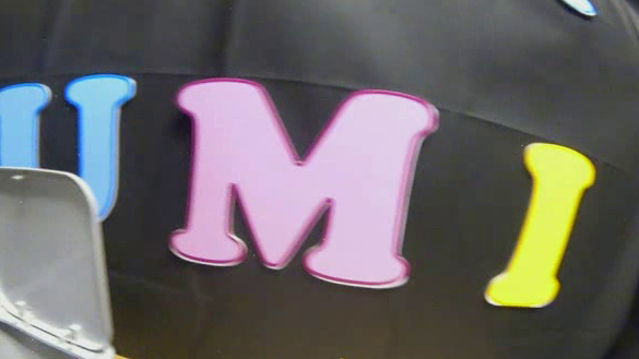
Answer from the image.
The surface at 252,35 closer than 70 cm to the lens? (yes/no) yes
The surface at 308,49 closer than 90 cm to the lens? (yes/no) yes
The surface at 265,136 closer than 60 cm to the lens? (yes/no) yes
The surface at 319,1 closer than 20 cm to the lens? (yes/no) no
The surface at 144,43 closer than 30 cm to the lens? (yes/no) no
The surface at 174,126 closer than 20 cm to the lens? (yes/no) no
